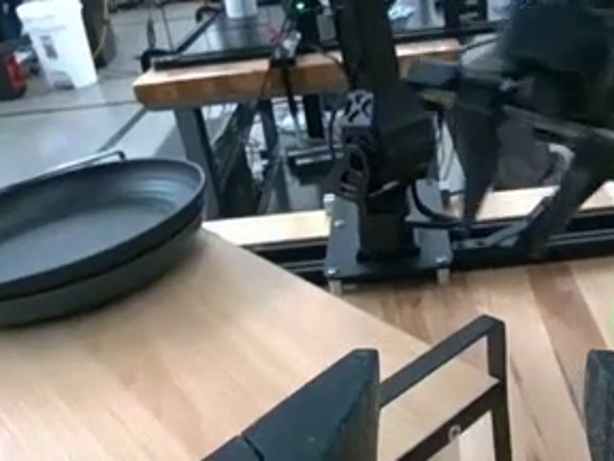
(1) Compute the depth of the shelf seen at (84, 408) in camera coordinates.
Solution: 35.0 cm
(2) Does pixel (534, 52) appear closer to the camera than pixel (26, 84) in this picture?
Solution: yes
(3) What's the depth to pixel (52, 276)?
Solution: 40.2 cm
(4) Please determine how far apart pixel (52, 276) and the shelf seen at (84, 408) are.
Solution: 8.5 cm
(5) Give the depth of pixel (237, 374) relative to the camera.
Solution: 35.4 cm
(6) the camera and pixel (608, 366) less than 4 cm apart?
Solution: no
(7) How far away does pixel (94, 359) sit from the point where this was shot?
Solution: 38.8 cm
